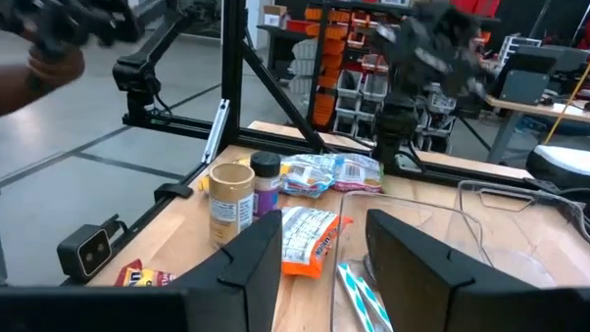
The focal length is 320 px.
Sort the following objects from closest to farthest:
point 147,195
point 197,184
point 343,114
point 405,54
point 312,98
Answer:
point 405,54 → point 197,184 → point 147,195 → point 343,114 → point 312,98

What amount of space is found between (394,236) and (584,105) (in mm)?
2765

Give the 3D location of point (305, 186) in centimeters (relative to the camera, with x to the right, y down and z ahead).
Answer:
(1.8, 3.7, 57.0)

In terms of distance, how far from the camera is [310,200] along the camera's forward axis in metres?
0.583

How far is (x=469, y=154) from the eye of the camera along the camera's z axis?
2856mm

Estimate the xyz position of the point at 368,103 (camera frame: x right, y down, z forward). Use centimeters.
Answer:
(57.0, -48.3, 246.4)

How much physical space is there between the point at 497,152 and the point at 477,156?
1.037ft

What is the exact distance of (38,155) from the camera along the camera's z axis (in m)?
2.260

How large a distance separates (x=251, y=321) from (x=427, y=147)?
2.530 m

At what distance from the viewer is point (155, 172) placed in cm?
222.8

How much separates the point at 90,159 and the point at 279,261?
2647 mm

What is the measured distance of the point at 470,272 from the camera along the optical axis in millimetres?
63

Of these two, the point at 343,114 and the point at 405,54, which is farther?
the point at 343,114

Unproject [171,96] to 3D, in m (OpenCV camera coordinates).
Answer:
(-1.309, -0.735, 3.353)

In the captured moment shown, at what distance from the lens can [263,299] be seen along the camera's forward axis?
0.242ft

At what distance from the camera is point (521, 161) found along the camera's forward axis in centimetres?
273.7

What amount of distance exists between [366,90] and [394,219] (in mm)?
2464

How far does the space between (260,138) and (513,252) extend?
556mm

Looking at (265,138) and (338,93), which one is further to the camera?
(338,93)

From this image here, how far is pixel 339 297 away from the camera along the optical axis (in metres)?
0.392

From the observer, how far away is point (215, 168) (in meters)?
0.423

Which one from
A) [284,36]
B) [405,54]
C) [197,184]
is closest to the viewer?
[405,54]

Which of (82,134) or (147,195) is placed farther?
(82,134)
